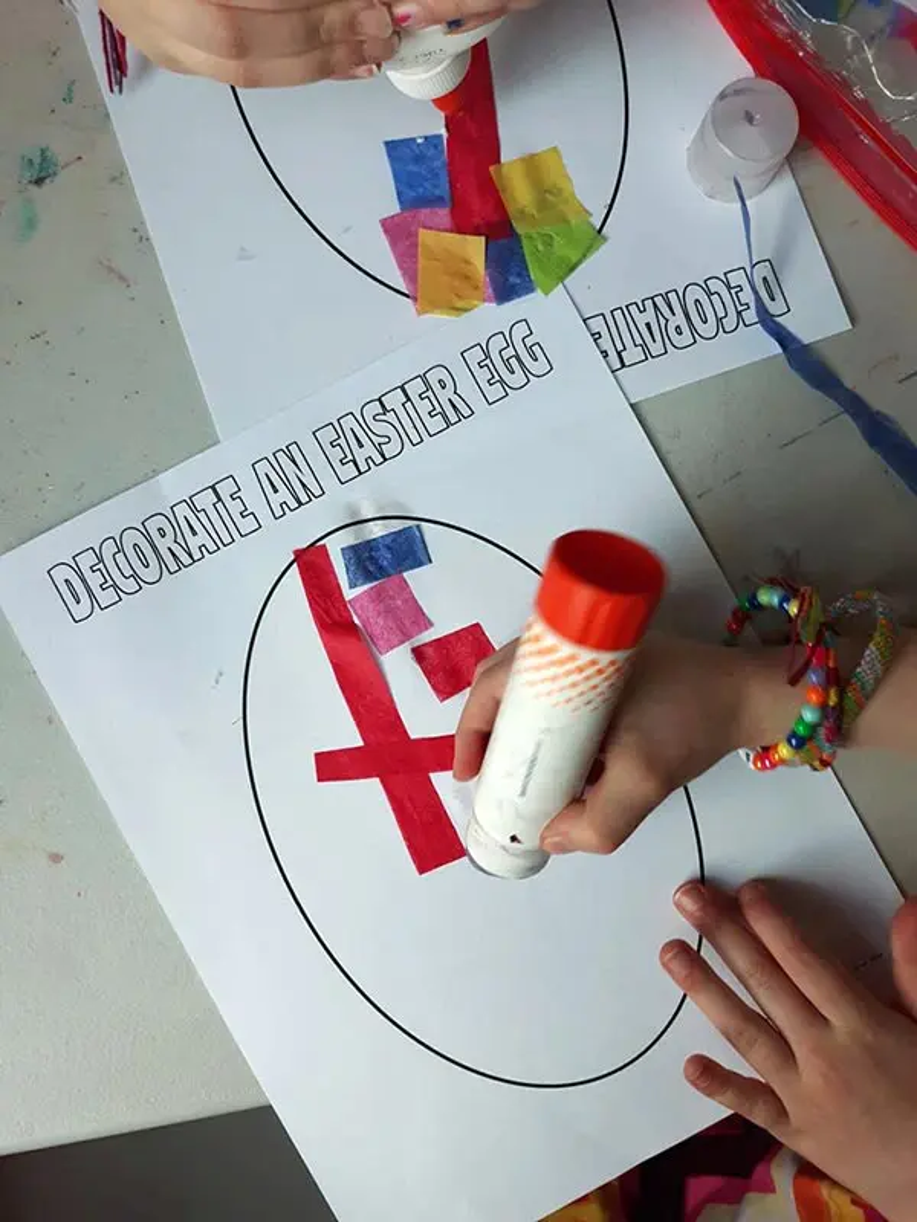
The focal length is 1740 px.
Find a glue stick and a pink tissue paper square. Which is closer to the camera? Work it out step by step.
Glue stick: pixel (561, 695), depth ≈ 45.1 cm
Pink tissue paper square: pixel (390, 614), depth ≈ 55.2 cm
Depths: 45.1 < 55.2
Closer: glue stick
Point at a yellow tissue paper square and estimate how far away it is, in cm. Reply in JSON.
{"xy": [538, 191], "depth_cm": 56.6}
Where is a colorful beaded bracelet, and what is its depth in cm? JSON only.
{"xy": [815, 671], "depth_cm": 53.3}
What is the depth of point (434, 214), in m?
0.56
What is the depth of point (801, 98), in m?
0.57
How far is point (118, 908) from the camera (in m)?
0.54
